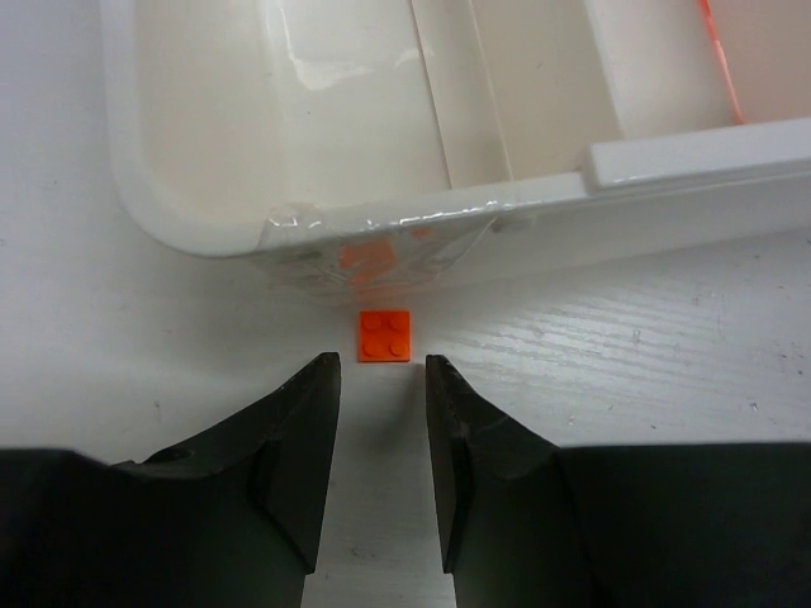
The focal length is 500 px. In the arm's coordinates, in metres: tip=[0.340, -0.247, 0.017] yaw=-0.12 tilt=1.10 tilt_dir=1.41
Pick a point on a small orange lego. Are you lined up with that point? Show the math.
Small orange lego: at (384, 328)
Going straight down, the gripper lands at: (387, 367)
Offset right in the picture ≈ -0.001 m
Offset up in the picture ≈ 0.013 m
Picture right, in the arm's axes = (cos(yaw), sin(yaw)) = (cos(-0.12), sin(-0.12)) = (0.993, -0.120)
Picture up, in the arm's axes = (-sin(yaw), cos(yaw)) = (0.120, 0.993)
Move = offset right × picture right + offset up × picture up = -0.001 × (0.993, -0.120) + 0.013 × (0.120, 0.993) = (0.001, 0.013) m
Goal = tip + move = (0.340, -0.247) + (0.001, 0.013) = (0.341, -0.234) m
Distance to move = √(0.001² + 0.013²) = 0.013 m
Lined up (within 0.02 m)? 0.013 < 0.02, so yes
